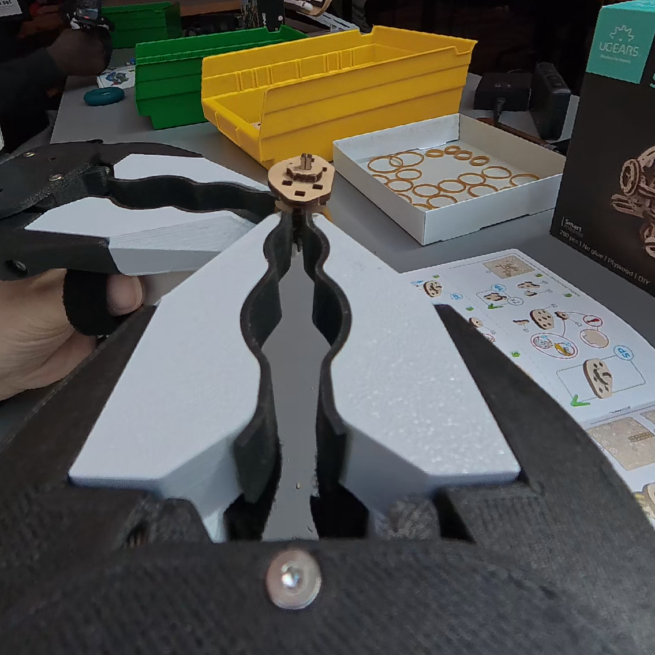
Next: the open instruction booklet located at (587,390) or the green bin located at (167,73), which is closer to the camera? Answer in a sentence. Pretty sure it's the open instruction booklet.
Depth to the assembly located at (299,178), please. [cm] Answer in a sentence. The assembly located at (299,178) sits about 14.8cm away.
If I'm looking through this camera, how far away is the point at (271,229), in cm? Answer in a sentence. The point at (271,229) sits about 11.8cm away.
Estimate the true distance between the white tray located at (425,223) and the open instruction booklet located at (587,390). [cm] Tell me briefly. About 17.0cm apart.
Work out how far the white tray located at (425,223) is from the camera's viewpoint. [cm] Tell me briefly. 37.4cm from the camera.
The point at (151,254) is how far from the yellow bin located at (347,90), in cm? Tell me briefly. About 40.4cm apart.
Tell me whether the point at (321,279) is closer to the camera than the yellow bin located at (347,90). Yes
